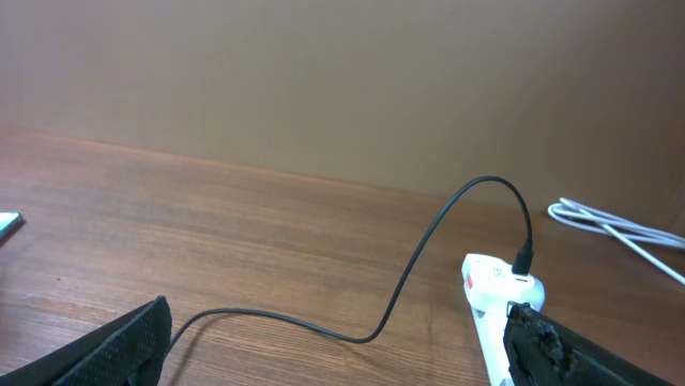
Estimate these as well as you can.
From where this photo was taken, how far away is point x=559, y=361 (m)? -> 0.072 m.
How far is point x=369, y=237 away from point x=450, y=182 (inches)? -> 8.7 in.
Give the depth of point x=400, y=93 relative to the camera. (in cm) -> 55.6 cm.
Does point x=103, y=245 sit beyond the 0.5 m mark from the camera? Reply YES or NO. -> NO.
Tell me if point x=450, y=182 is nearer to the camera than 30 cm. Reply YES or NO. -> NO.
